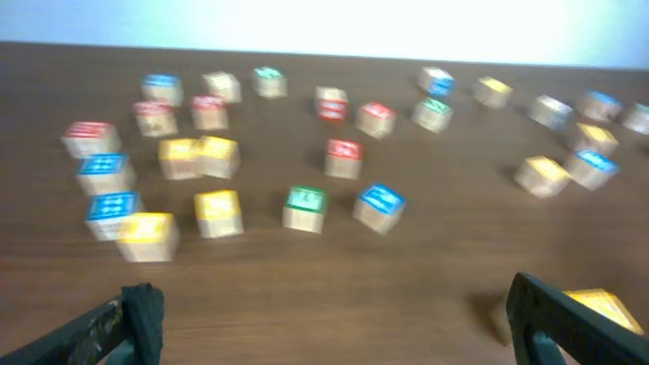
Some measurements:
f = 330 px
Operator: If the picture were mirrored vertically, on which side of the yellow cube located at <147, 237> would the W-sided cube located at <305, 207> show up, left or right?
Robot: Right
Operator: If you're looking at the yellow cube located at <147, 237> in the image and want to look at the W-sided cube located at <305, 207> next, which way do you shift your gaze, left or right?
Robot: Right
